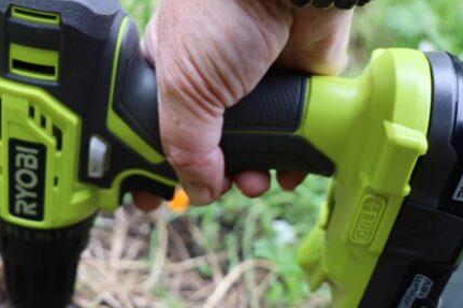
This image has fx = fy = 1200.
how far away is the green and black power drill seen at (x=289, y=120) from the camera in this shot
approximately 19.0 inches
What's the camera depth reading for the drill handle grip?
approximately 19.0 inches
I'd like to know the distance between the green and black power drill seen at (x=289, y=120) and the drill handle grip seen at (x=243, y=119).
approximately 0.7 inches
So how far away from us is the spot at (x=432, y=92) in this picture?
approximately 18.0 inches
